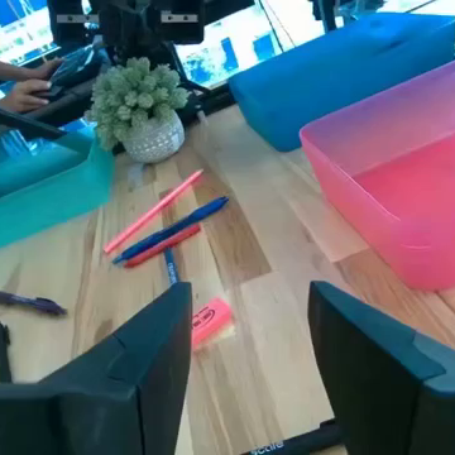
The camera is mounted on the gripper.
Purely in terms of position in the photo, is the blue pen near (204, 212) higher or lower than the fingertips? higher
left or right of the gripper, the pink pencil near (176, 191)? left
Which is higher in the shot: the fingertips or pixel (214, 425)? the fingertips
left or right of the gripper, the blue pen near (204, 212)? left
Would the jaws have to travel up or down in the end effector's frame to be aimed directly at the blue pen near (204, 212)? down
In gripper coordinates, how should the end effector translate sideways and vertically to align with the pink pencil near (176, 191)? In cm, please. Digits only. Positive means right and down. -6.2, 8.1
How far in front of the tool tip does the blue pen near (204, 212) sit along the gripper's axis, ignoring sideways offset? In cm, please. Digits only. 32.5
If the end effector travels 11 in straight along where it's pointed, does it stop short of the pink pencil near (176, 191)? yes
